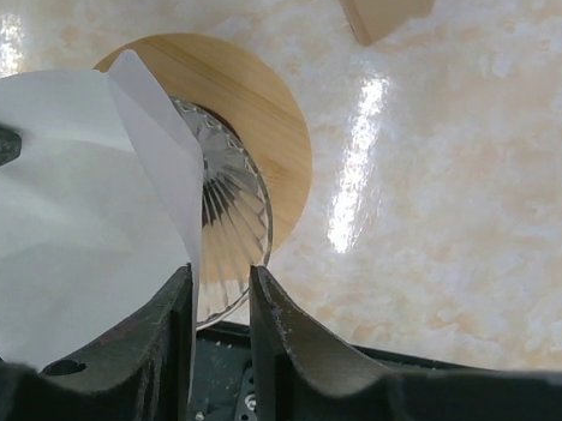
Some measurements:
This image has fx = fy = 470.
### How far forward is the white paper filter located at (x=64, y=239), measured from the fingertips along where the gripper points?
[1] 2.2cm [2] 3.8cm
[1]

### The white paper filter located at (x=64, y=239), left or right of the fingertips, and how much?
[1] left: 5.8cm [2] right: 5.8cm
[1]

